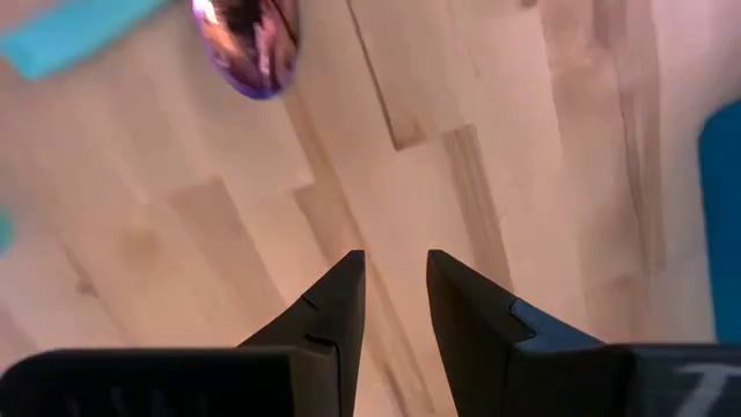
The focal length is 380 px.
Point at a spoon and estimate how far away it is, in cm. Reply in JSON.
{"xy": [248, 27], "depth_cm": 14.6}
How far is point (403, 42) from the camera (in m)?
0.179
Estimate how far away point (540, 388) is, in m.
0.053
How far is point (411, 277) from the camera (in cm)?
22.1
